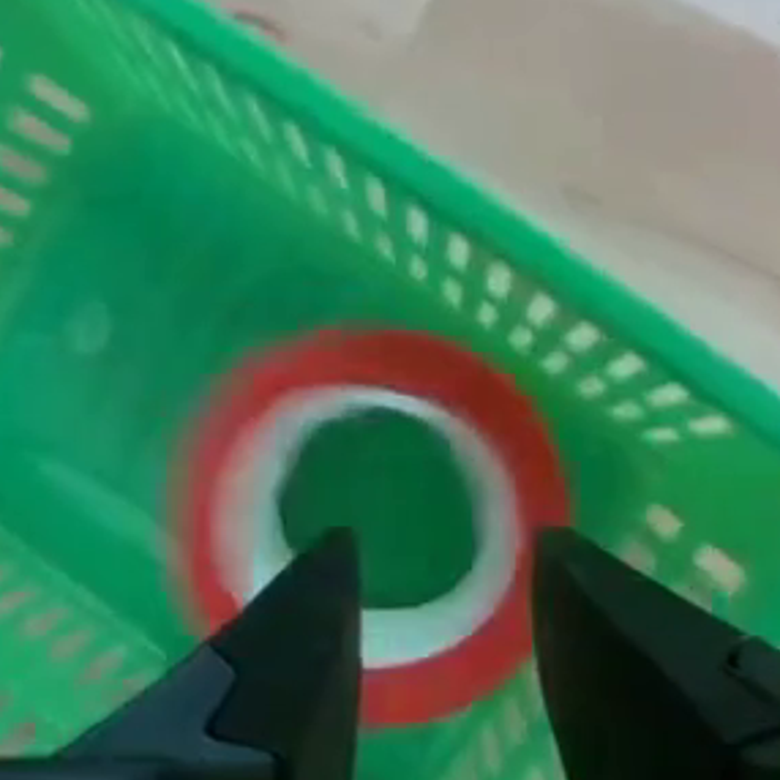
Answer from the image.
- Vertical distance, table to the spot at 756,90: 0.0 cm
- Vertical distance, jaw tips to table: 6.4 cm
